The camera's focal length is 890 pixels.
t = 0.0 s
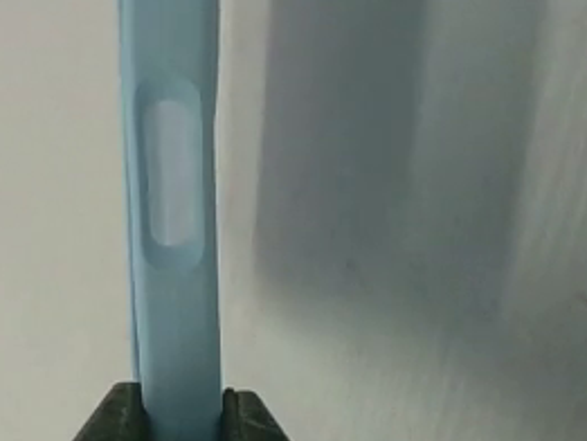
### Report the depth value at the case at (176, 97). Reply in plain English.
11.6 cm.

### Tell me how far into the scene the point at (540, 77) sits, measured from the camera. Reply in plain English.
Depth: 15.0 cm.

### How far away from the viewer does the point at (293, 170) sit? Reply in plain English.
20.1 cm.

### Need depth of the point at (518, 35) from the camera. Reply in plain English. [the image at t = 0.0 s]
15.4 cm or so.

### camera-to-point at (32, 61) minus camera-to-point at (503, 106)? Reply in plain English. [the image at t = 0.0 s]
by 16.9 cm

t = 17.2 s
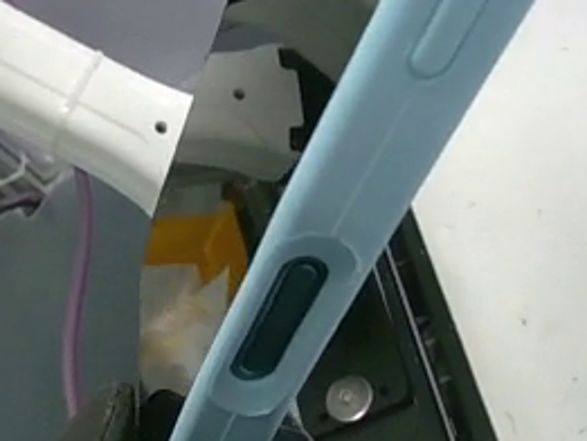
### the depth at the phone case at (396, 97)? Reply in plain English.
It's about 8.7 cm away.

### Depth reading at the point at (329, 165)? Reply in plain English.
It's about 9.2 cm away.

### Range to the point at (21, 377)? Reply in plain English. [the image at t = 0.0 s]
Depth: 35.3 cm.

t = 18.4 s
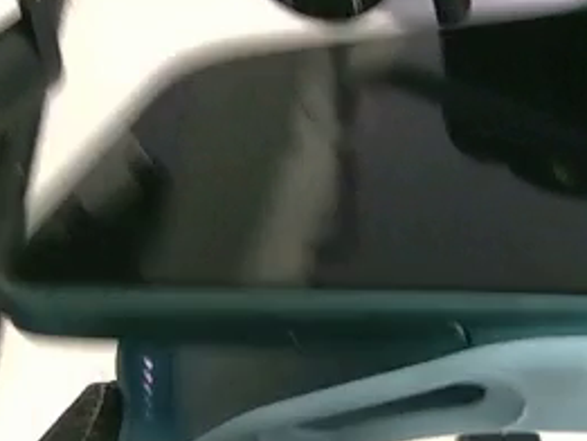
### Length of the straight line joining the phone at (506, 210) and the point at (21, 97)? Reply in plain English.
Roughly 40.6 cm in a straight line.

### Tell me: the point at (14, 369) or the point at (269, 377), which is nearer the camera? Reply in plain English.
It looks like the point at (269, 377) is nearer.

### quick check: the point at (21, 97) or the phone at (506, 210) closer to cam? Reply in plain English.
Going with the phone at (506, 210).

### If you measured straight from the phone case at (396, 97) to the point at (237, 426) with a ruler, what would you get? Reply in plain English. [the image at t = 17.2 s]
They're about 4.8 cm apart.

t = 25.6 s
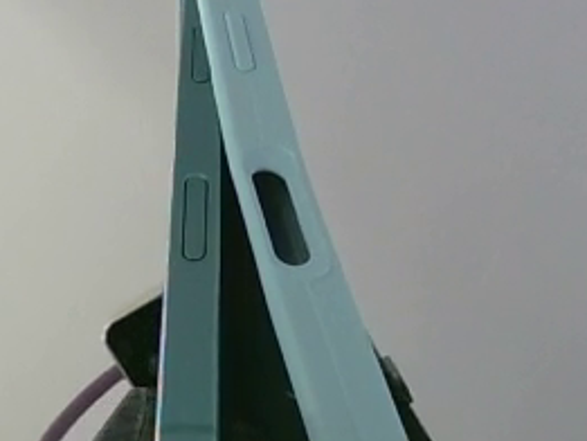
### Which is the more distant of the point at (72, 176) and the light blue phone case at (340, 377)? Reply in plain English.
I think the point at (72, 176).

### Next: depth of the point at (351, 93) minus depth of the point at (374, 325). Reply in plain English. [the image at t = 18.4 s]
3.4 cm, approximately.

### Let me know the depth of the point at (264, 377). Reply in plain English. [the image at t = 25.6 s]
13.2 cm.

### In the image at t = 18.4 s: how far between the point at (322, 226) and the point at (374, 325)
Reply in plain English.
Somewhere around 1.4 cm.

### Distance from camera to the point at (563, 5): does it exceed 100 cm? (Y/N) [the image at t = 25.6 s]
N

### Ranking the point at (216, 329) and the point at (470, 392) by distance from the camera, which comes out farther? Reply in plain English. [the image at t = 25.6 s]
The point at (470, 392) lies farther out.

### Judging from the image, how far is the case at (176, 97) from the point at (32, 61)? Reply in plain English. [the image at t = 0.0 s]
It comes to 22.9 cm.

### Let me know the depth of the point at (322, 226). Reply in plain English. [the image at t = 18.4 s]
Looks like 9.2 cm.

